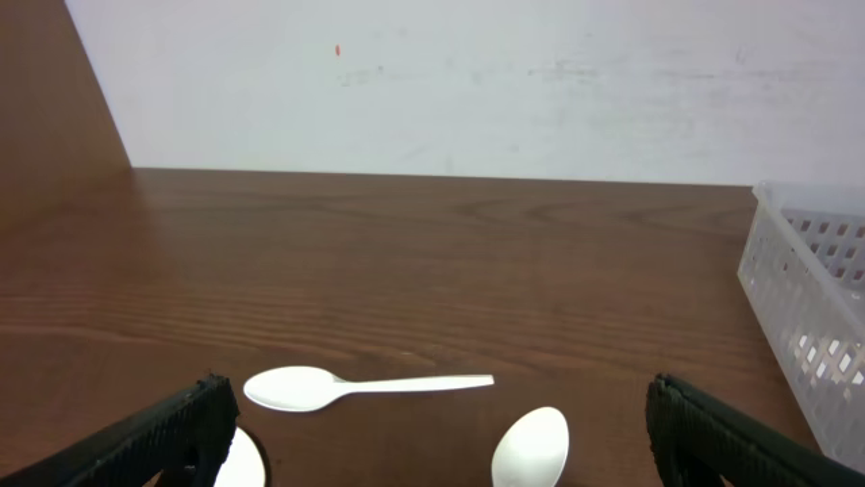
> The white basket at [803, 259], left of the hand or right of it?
right
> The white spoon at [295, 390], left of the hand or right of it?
left
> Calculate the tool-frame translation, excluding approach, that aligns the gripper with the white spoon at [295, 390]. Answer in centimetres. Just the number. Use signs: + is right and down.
(-9.4, 14.6)
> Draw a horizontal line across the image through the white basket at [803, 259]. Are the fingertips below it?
yes
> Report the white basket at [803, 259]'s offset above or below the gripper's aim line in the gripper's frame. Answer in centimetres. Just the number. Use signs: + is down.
6.1
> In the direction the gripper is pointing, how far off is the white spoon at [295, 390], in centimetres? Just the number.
15.1
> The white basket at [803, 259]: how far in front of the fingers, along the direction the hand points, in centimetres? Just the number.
17.9
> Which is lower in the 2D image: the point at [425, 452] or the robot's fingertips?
the point at [425, 452]
